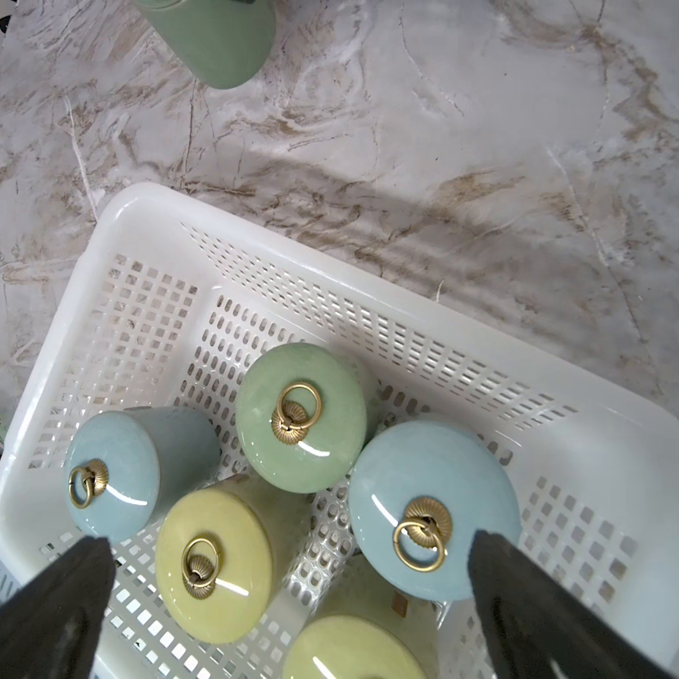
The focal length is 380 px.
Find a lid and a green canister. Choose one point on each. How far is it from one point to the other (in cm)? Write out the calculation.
Lid: at (427, 470), depth ≈ 18.6 cm
Green canister: at (370, 632), depth ≈ 19.2 cm
Gap across the image ≈ 8.3 cm
Depth gap = 19.2 − 18.6 = 0.6 cm
Straight-line distance = √(gap across the image² + depth gap²) = √(8.3² + 0.6²) = 8.3 cm
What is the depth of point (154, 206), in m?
0.253
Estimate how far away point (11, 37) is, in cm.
48.9
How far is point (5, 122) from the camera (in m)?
0.476
